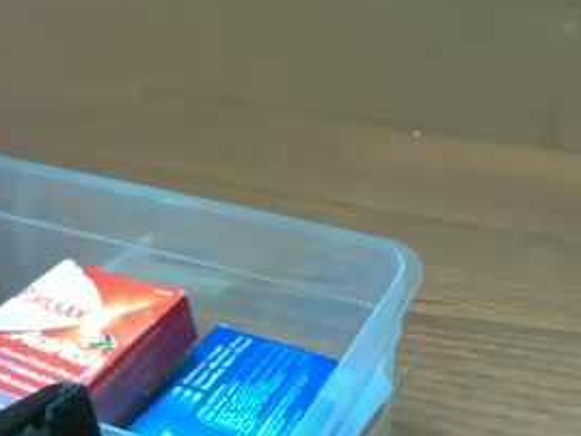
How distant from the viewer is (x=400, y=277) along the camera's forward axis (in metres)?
0.276

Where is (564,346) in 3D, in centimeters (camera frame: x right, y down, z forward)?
(15.3, 7.3, 37.8)

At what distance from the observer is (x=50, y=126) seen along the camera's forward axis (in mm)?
713

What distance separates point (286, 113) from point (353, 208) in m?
0.210

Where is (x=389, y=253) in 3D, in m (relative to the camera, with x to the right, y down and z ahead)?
(0.042, 0.015, 0.294)

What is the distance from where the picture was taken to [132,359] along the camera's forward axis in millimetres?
299

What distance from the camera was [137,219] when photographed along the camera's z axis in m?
0.366

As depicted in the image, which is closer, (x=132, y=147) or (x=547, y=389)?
(x=547, y=389)

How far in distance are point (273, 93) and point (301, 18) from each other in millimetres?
90

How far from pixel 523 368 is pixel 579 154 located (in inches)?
11.40

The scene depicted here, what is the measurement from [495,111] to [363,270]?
1.168ft

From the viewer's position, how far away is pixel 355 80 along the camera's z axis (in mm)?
662

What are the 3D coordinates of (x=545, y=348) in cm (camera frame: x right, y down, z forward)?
(14.2, 7.4, 37.8)

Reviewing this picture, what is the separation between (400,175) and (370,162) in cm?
3.5

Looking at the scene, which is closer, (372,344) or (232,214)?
(372,344)

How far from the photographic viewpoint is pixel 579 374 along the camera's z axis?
1.177 feet

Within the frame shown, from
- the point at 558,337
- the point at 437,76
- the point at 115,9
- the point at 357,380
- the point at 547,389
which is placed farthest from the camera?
the point at 115,9

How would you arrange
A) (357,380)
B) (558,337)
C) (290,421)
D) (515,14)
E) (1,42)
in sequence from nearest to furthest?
(357,380)
(290,421)
(558,337)
(515,14)
(1,42)

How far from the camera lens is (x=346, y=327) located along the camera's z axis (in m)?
0.328

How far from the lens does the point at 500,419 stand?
33.9cm

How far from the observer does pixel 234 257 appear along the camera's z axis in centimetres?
34.4

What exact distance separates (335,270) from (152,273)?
0.110m

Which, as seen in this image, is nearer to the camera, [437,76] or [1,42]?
[437,76]
